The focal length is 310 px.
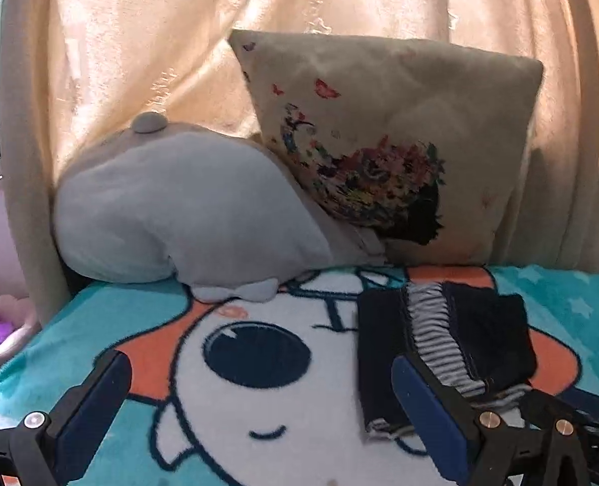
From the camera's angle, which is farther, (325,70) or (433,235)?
(433,235)

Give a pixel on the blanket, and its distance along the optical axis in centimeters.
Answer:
(265,428), 19.7 centimeters

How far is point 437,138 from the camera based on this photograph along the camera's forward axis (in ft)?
0.956

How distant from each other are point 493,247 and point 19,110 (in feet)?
2.391

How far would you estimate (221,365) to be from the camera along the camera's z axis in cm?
25.7

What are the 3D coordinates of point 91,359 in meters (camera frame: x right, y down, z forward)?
(-0.203, 0.114, 0.239)

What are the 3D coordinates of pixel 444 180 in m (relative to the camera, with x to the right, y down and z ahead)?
(0.164, -0.071, 0.317)

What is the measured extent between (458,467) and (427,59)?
332 millimetres

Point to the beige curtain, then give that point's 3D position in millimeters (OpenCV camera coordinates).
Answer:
(265, 0), at (-39, -387, 378)

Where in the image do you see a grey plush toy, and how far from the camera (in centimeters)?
(184,206), 31.7 centimeters

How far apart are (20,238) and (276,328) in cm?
37.6

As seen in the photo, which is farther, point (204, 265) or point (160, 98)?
point (160, 98)

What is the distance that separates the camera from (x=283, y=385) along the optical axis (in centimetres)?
23.9

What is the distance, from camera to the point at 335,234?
0.388 m

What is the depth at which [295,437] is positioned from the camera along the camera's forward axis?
0.191 meters

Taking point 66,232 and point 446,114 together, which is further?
point 66,232

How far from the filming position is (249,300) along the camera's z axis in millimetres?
352

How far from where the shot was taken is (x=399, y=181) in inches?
12.91

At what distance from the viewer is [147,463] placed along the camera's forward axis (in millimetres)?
158

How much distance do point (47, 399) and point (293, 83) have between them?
1.303 feet
